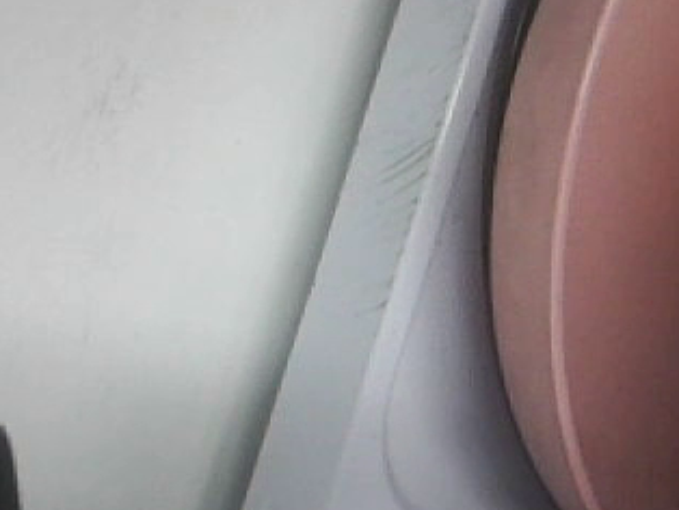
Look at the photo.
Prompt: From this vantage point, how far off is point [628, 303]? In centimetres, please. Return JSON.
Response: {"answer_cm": 26.7}

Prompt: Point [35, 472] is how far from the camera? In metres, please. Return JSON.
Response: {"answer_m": 0.240}

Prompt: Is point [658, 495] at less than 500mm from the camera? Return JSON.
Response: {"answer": true}

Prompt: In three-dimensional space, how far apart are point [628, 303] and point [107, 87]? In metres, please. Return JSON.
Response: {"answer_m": 0.135}

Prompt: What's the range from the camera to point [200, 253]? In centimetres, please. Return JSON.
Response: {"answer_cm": 25.2}

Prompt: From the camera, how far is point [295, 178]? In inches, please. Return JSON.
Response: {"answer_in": 10.4}

